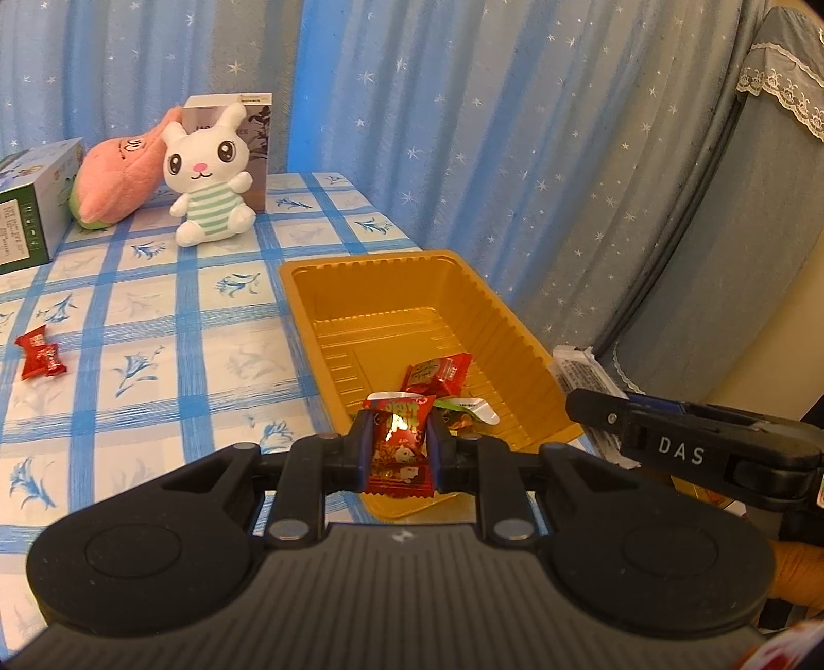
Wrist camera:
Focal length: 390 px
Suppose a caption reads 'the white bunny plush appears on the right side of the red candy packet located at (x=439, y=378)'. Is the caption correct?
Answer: No.
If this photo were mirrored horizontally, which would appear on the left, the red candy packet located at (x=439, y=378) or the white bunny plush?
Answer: The red candy packet.
